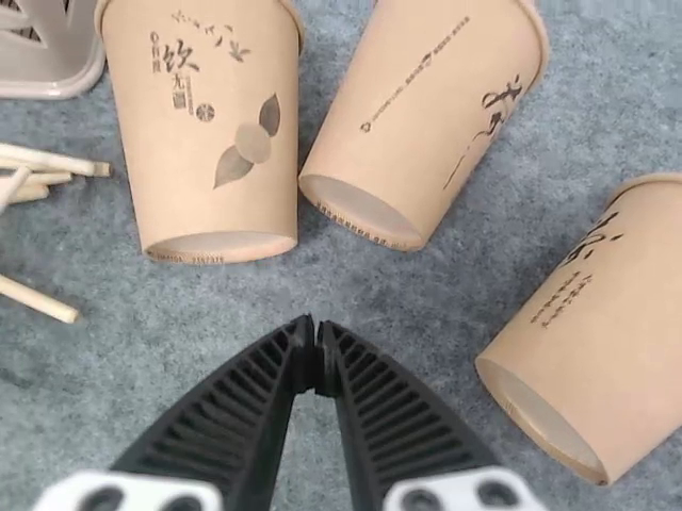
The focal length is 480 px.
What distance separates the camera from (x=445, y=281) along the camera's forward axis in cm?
19.5

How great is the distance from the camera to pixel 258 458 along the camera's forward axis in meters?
0.087

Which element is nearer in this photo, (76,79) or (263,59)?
(263,59)

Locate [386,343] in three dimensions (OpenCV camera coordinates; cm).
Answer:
(1.9, 3.5, 18.5)

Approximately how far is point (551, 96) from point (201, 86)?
0.539ft

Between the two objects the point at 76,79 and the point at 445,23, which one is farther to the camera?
the point at 76,79

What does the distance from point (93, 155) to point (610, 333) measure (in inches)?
7.89

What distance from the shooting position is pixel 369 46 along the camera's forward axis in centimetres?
16.6

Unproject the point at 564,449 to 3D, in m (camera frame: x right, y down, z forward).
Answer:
(0.077, 0.067, 0.164)

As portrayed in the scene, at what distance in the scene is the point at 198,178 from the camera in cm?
14.4

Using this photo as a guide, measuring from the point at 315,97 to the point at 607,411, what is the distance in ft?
0.542

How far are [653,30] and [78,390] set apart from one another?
0.311 metres

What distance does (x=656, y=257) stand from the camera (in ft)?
0.474

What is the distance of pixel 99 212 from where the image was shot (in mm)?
194

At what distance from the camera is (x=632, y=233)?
6.04 inches

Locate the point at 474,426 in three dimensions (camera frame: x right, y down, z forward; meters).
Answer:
(0.051, 0.064, 0.178)

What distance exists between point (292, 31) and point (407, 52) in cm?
4.5

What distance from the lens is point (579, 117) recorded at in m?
0.225

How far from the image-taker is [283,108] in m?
0.163

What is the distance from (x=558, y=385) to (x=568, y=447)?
0.035 meters

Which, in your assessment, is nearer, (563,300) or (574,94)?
(563,300)
